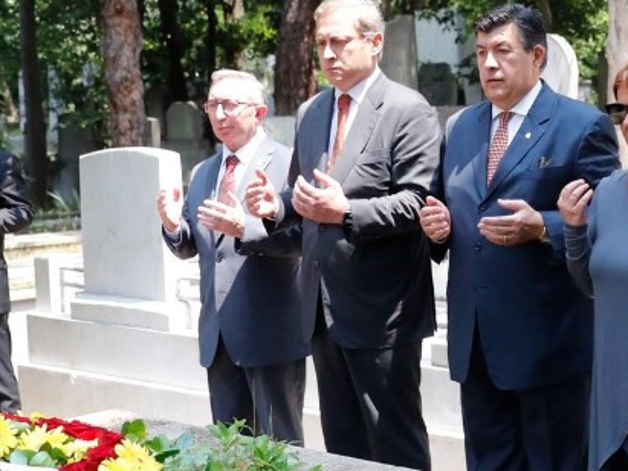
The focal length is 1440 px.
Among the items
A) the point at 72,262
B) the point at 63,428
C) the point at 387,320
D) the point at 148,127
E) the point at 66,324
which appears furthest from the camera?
the point at 148,127

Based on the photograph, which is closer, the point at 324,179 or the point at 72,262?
the point at 324,179

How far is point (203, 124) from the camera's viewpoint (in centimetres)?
2349

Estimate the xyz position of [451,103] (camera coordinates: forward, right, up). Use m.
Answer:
(21.31, 2.05, 1.97)

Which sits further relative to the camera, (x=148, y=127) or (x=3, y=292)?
(x=148, y=127)

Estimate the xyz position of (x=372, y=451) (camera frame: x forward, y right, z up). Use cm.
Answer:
(560, 23, -83)

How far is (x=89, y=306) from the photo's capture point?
9.73 meters

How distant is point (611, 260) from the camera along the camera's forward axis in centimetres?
440

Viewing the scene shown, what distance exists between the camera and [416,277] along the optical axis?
5492mm

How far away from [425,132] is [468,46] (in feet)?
64.3

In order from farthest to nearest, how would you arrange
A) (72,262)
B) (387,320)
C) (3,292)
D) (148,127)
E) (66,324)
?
(148,127) → (72,262) → (66,324) → (3,292) → (387,320)

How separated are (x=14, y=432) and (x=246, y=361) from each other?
1.70m

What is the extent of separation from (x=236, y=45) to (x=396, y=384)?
22819 millimetres

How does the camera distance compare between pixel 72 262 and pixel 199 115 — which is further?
pixel 199 115

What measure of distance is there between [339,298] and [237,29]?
75.0 ft

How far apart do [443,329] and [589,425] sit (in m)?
3.25

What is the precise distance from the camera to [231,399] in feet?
20.5

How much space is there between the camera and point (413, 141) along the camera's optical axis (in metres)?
5.51

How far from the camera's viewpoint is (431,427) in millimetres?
7358

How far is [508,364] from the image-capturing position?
196 inches

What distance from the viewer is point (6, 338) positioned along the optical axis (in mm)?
8191

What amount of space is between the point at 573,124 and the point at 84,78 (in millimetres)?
24855

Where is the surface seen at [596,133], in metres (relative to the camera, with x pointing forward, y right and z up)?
(5.04, 1.01, 0.36)
